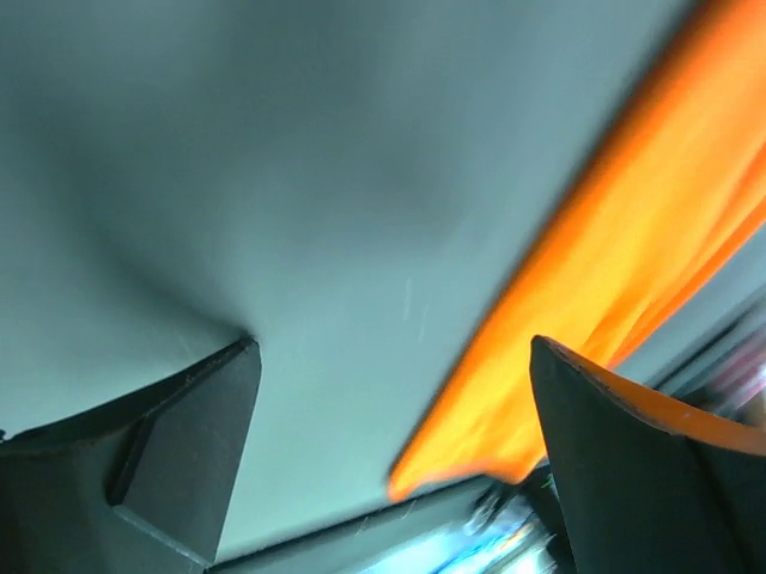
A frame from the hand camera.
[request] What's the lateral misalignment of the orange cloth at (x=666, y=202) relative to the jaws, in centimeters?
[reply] 11.6 centimeters to the right to line up with the orange cloth at (x=666, y=202).
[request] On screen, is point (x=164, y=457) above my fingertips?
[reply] No.
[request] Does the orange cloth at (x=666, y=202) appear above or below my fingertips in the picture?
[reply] In the picture, the orange cloth at (x=666, y=202) is above the fingertips.
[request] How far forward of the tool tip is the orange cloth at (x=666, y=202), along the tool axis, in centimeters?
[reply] 7.5 centimeters or so.
